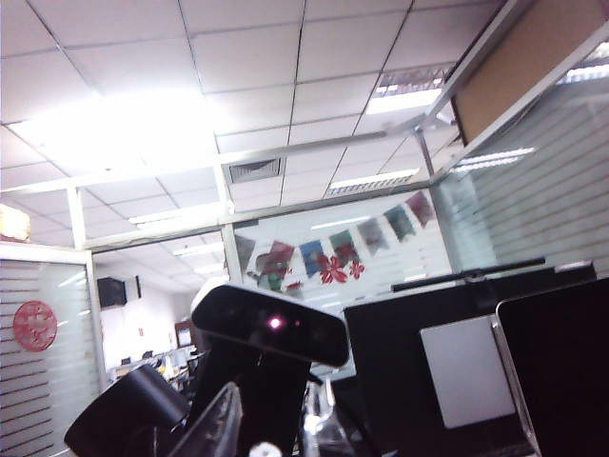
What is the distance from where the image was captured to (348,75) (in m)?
3.332

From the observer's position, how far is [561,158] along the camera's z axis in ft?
8.253

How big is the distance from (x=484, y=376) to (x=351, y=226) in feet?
7.893

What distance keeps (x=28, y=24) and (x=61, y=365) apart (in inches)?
74.07

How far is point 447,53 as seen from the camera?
10.999 feet

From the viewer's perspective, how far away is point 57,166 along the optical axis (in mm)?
3513

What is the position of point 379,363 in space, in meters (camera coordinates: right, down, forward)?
(0.178, 0.349, 1.112)

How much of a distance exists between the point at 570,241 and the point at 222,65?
2410 mm

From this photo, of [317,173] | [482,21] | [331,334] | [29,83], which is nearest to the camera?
[331,334]

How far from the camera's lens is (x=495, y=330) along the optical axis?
3.678ft

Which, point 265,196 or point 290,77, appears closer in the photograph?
point 290,77

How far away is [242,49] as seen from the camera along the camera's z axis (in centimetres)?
281.4

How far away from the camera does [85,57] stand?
2578 millimetres

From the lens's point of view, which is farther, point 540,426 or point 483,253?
point 483,253

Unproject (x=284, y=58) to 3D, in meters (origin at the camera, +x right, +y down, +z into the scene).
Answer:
(-0.178, -1.157, 2.980)

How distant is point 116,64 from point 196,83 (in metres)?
0.517

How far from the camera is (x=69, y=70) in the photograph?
2.640m

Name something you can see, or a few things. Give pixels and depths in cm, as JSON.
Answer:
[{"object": "ceiling panels", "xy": [191, 57], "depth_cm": 276.1}]
